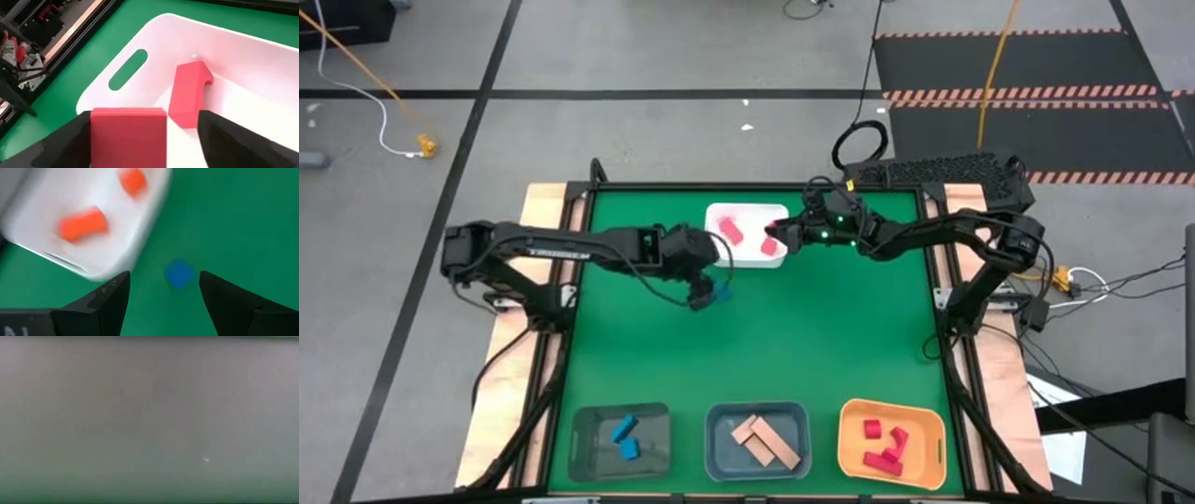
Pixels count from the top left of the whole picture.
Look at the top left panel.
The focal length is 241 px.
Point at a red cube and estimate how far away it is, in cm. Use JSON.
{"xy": [128, 146], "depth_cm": 9.4}
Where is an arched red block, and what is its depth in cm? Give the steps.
Pixel: (189, 95)
Edges: (176, 123), (200, 60)
Size in pixels = √((200 - 176)² + (123 - 60)²) = 67 px
Physical size ≈ 6.6 cm
Depth = focal length × physical size / size in pixels = 241 × 6.6 / 67 = 23.7 cm
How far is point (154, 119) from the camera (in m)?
0.09
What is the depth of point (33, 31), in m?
3.50
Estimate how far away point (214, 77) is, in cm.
24.8
